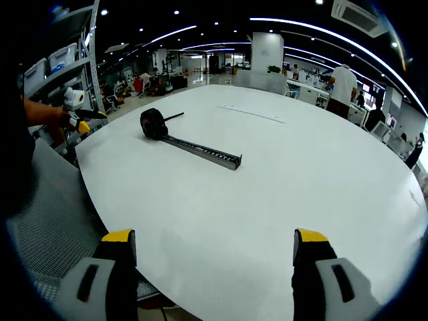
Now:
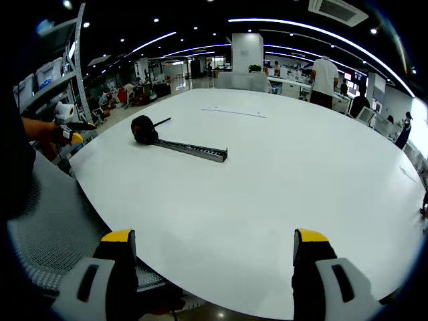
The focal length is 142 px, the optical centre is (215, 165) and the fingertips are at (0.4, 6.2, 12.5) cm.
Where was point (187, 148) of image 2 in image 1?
[198, 149]
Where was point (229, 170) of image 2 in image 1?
[241, 179]
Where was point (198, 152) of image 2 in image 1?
[210, 155]
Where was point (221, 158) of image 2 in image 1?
[233, 164]
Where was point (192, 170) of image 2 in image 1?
[200, 174]
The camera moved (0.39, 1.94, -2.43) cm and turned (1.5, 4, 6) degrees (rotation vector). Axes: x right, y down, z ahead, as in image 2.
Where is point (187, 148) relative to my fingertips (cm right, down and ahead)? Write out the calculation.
Match in image 1: (198, 149)
Lens distortion: small
Corrected for the turn = (198, 149) rotated by (-1.5, -4, -6) degrees = (187, 155)
Shift in y = 155 - 148 = 7 px, too small to triangulate
Estimated depth ≈ 34.9 cm
Right of the camera = (x - centre x) * depth / focal length = (187 - 215) * 34.9 / 142 = -6.9 cm
Down from the camera = (y - centre y) * depth / focal length = (148 - 165) * 34.9 / 142 = -4.2 cm
From the fingertips = (right, down, depth) - fingertips = (-6.9, -4.2, 34.9) - (0.4, 6.2, 12.5) = (-7.3, -10.4, 22.4) cm
Between the fingers? no
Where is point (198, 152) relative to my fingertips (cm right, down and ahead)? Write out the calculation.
Match in image 1: (210, 155)
Lens distortion: small
Corrected for the turn = (210, 155) rotated by (-1.5, -4, -6) degrees = (199, 160)
Shift in y = 160 - 152 = 8 px, too small to triangulate
Estimated depth ≈ 33.4 cm
Right of the camera = (x - centre x) * depth / focal length = (198 - 215) * 33.4 / 142 = -4.0 cm
Down from the camera = (y - centre y) * depth / focal length = (152 - 165) * 33.4 / 142 = -3.1 cm
From the fingertips = (right, down, depth) - fingertips = (-4.0, -3.1, 33.4) - (0.4, 6.2, 12.5) = (-4.4, -9.3, 20.9) cm
Between the fingers? no
